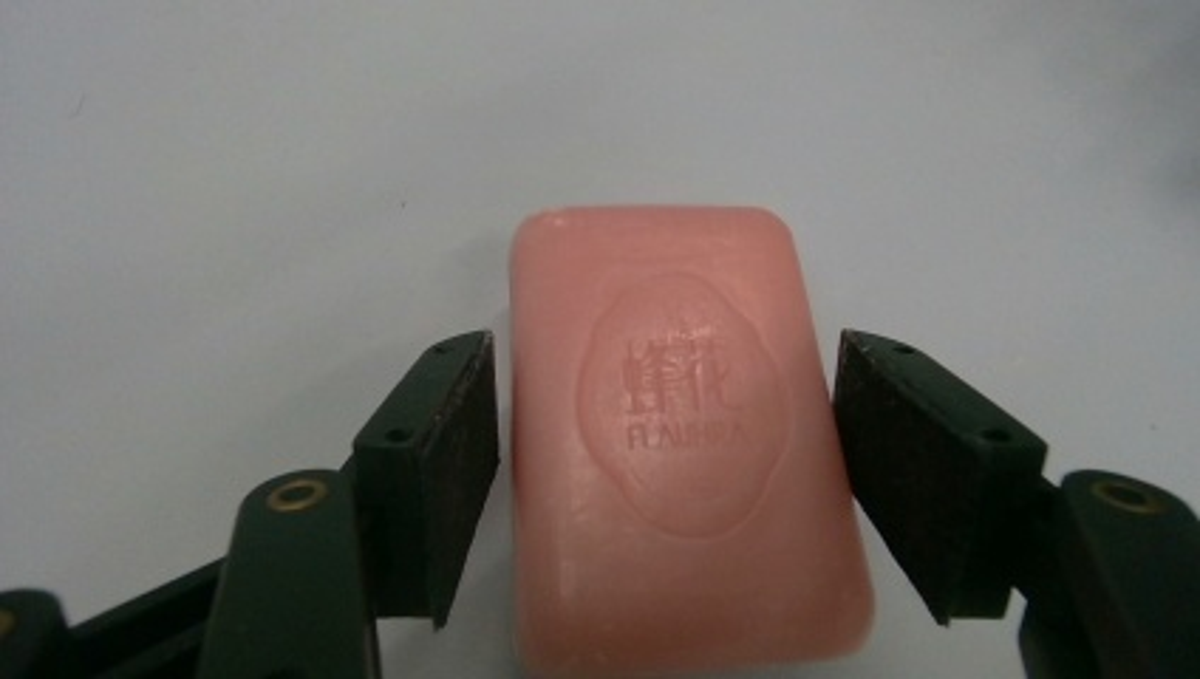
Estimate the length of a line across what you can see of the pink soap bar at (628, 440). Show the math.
Actual span ≈ 4.3 cm
Opposite edges: (513, 443), (835, 436)
Span in the image = sqrt((835 - 513)^2 + (443 - 436)^2) = 322 px
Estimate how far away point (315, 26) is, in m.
0.158
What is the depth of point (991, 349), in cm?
13.5
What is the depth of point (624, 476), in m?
0.075
